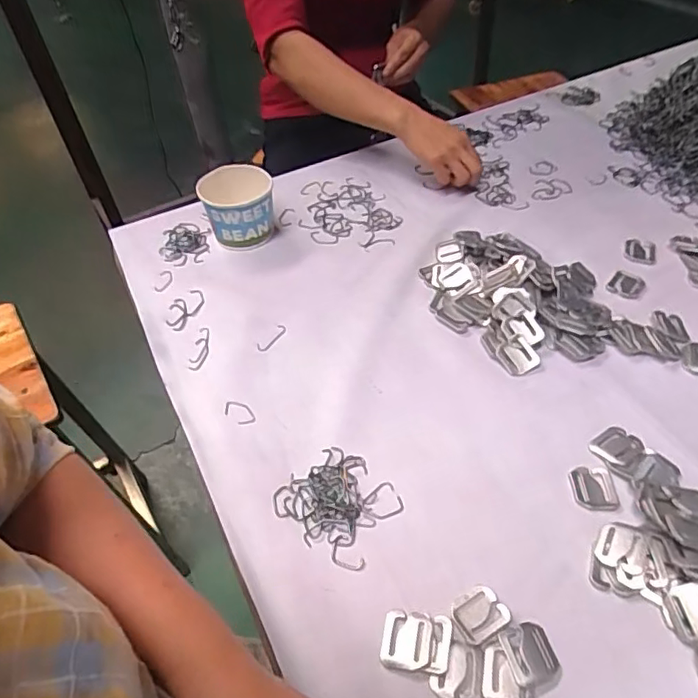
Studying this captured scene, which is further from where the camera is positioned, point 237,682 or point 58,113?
point 58,113

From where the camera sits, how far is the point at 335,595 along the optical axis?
42.9cm

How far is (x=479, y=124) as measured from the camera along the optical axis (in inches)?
35.20

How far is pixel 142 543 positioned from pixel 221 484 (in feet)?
0.601

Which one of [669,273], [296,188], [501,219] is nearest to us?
[669,273]

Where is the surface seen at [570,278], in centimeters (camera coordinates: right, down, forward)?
(25.5, -8.1, 62.8)

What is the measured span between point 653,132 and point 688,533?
64.5cm

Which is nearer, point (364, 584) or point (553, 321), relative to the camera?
point (364, 584)

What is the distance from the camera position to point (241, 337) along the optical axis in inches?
24.20

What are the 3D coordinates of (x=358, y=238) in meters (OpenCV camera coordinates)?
(0.013, -0.146, 0.724)

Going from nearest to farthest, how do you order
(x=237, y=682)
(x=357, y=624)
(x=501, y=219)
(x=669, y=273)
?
(x=237, y=682), (x=357, y=624), (x=669, y=273), (x=501, y=219)

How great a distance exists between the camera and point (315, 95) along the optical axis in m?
0.781

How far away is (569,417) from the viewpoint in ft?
1.719

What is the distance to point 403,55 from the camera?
32.84 inches

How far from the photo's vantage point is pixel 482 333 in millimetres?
595

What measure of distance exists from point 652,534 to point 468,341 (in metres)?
0.248

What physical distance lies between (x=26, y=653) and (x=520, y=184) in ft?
2.509

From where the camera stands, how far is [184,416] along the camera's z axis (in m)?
0.540

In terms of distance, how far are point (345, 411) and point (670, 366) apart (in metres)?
0.334

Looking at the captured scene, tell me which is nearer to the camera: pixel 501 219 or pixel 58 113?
pixel 501 219

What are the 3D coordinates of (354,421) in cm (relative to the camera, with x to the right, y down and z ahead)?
(0.6, 7.0, 53.3)

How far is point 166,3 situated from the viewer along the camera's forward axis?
3.911ft

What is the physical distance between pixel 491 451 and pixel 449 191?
0.417 m
